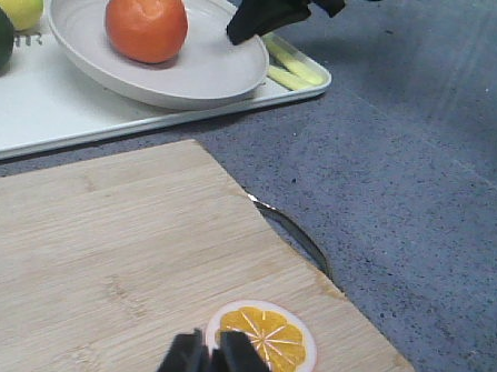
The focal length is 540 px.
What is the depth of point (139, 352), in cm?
27.6
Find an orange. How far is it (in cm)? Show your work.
Position in the image: (146, 30)
Opposite edges: (106, 31), (187, 31)
Apparent span = 187 - 106 = 81 px
Physical span ≈ 7.2 cm
Distance from the camera = focal length × physical span / apparent span = 540 × 7.2 / 81 = 48.0 cm
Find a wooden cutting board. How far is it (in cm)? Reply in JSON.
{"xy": [22, 300], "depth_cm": 29.0}
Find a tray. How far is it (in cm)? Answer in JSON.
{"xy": [45, 106], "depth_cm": 46.0}
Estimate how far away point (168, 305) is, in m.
0.301
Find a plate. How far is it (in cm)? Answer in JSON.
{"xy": [212, 72], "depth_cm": 52.0}
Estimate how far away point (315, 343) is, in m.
0.293
